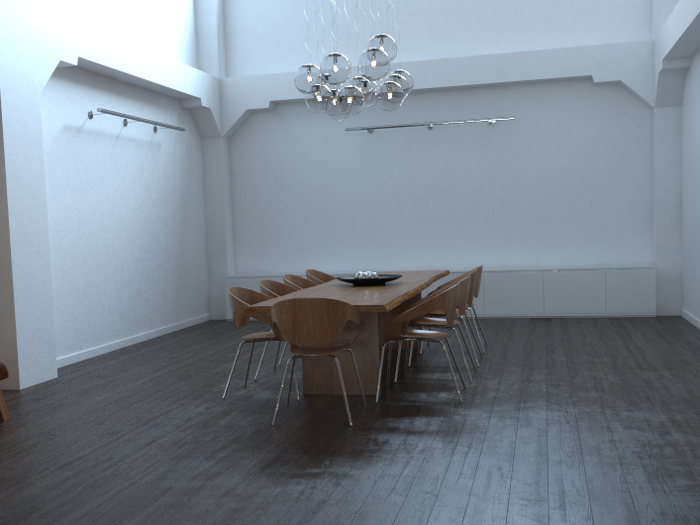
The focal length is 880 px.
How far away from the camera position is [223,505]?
4.05 meters

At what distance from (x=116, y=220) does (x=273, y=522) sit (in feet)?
21.3

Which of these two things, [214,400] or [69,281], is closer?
[214,400]

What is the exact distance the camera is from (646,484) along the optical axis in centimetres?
424

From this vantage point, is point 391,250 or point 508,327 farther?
point 391,250

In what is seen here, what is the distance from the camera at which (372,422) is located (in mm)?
5693

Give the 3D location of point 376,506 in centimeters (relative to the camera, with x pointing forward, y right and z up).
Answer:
(399, 12, -112)

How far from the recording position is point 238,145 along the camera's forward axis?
12453 mm

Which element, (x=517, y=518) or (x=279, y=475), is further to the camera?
(x=279, y=475)

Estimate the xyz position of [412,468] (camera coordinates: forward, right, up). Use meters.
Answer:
(4.61, 0.33, -1.08)

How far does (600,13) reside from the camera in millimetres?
11369

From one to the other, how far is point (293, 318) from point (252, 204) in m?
6.98

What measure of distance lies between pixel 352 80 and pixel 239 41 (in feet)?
17.8

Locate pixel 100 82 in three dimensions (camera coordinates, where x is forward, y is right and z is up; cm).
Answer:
(942, -269, 194)

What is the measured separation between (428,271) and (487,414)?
141 inches

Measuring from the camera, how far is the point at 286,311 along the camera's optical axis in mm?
5667

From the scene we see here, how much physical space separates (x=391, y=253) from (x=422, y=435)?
6.86 metres

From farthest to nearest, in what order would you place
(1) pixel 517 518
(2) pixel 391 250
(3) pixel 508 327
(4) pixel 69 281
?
(2) pixel 391 250 > (3) pixel 508 327 > (4) pixel 69 281 > (1) pixel 517 518

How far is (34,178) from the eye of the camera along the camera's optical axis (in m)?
7.56

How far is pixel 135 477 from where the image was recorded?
14.9 ft

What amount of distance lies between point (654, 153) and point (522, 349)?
380 cm

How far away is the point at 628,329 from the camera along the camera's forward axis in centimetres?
991

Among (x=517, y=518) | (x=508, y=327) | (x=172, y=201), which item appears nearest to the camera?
(x=517, y=518)
